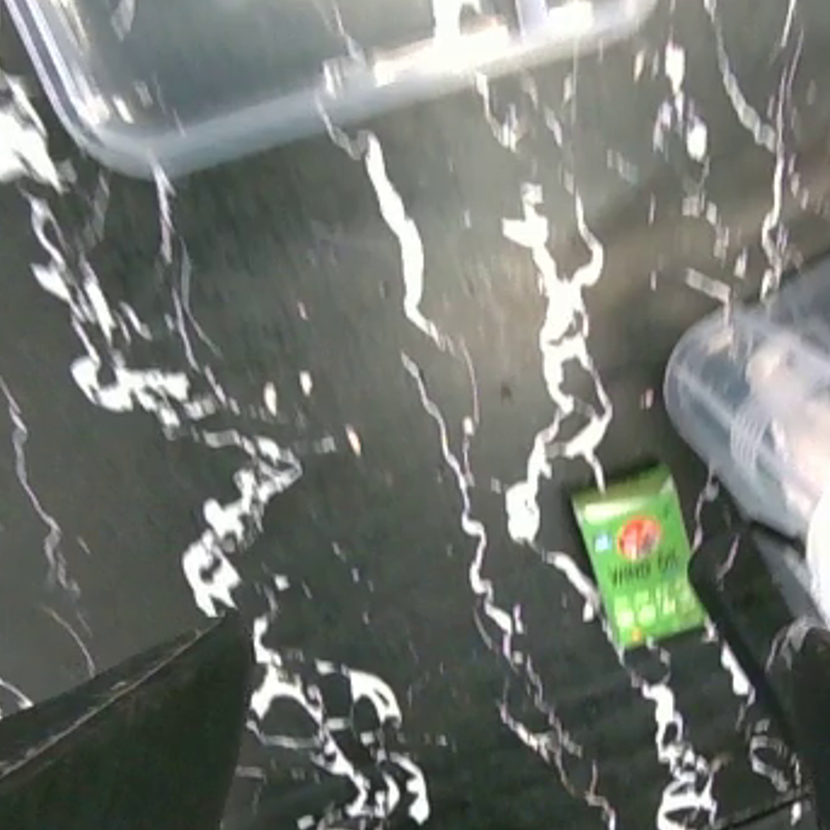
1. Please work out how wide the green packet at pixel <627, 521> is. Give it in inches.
Around 1.3 in
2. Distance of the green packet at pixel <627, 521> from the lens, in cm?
Around 31.6 cm
